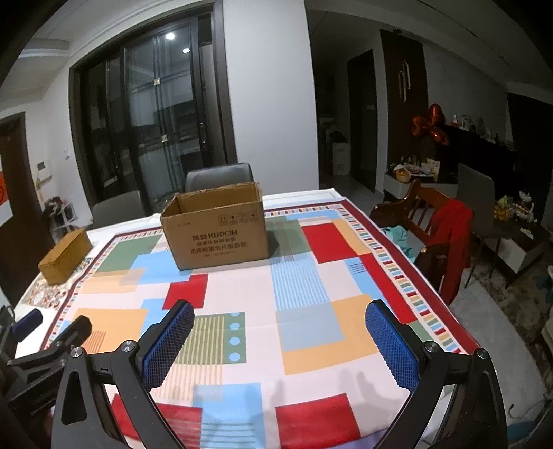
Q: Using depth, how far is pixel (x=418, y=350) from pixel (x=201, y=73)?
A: 176.9 cm
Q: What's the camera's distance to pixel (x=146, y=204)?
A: 160.0 cm
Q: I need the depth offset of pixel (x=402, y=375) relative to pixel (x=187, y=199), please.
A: -47.0 cm
